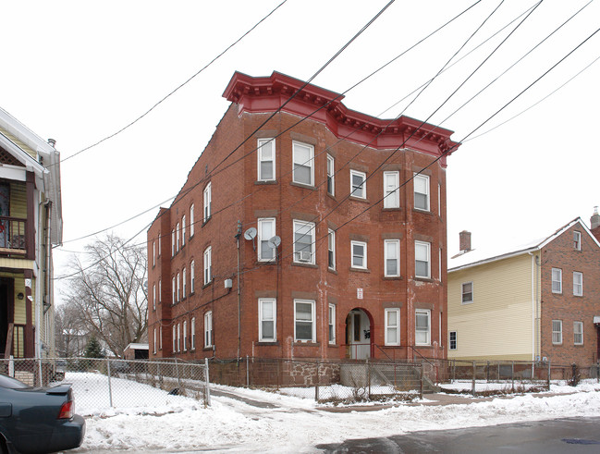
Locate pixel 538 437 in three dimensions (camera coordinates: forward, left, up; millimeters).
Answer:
(11781, -4776, -4221)

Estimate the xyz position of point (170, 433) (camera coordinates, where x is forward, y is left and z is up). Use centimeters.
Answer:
(1104, 243, -387)

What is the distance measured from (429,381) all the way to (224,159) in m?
11.7

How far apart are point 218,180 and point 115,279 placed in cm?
3941

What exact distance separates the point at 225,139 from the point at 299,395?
38.3 feet

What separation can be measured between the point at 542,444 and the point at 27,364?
500 inches

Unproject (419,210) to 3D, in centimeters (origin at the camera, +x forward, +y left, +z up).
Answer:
(2698, -547, 76)

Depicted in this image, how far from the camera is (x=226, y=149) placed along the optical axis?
2517 centimetres

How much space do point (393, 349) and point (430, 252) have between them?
16.1ft

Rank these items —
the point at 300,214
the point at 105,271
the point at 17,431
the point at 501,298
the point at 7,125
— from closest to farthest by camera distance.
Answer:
the point at 17,431 → the point at 7,125 → the point at 300,214 → the point at 501,298 → the point at 105,271

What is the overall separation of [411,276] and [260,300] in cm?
765

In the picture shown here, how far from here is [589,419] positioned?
15.4 meters

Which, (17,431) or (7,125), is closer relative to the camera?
(17,431)

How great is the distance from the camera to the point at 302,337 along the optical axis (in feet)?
73.6

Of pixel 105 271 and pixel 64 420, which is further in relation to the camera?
pixel 105 271

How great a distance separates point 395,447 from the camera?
1049 centimetres

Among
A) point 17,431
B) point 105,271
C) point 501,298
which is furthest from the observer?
point 105,271

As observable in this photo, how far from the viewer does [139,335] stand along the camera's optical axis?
192 ft

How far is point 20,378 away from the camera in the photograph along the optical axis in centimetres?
1602

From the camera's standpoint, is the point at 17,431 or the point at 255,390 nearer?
the point at 17,431

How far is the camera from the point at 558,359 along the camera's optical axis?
105 ft

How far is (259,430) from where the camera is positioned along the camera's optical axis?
1192cm

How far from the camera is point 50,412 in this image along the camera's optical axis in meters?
8.00
